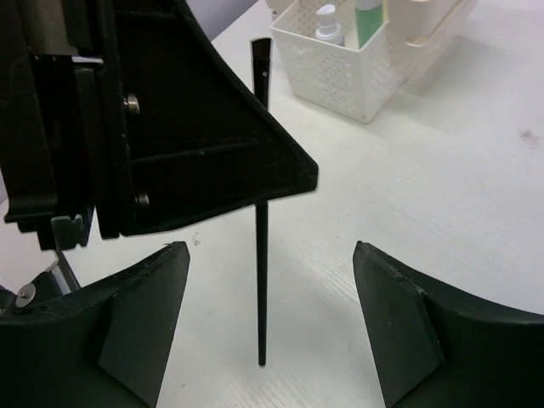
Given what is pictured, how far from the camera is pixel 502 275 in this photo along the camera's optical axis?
269 mm

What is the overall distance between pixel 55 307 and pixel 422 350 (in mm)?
87

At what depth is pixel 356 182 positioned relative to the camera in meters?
0.353

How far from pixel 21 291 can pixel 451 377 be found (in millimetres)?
498

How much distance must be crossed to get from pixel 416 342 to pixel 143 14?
112 mm

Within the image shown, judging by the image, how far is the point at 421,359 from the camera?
0.080 metres

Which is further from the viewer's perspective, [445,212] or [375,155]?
[375,155]

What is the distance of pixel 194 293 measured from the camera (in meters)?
0.349

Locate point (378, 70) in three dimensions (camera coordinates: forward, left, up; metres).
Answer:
(0.334, -0.110, 0.132)

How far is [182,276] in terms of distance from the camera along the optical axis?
14.0cm

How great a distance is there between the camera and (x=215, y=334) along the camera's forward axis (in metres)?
0.320

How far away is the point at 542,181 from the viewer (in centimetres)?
29.5

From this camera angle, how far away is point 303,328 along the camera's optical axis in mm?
298

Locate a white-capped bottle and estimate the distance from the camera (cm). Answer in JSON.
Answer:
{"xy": [325, 21], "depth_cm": 33.8}

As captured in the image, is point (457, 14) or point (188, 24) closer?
point (188, 24)

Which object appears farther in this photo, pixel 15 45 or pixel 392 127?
pixel 392 127

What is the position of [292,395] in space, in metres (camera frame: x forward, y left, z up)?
(0.275, -0.020, -0.160)

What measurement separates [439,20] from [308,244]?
0.237m

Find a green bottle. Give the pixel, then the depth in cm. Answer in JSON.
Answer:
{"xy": [367, 15], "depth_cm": 37.4}
